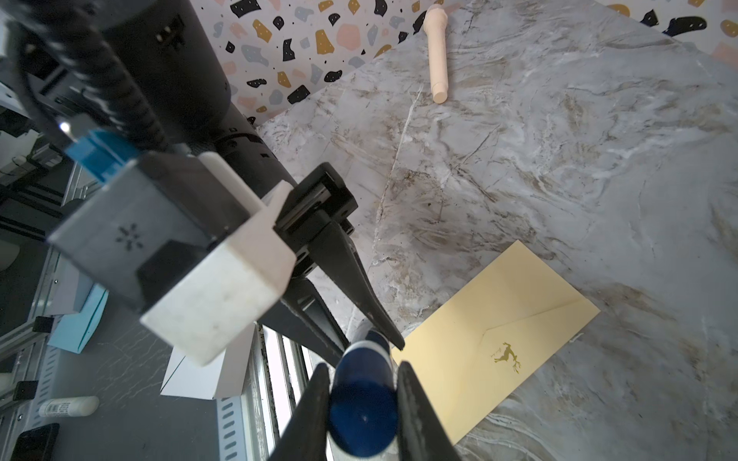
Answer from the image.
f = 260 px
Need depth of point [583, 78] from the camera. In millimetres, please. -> about 421 millimetres
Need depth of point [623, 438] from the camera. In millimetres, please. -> about 245 millimetres
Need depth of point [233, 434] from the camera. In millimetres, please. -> about 341 millimetres
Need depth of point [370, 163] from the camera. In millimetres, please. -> about 472 millimetres
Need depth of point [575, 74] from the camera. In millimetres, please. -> about 428 millimetres
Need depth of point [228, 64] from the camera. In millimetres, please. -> about 570 millimetres
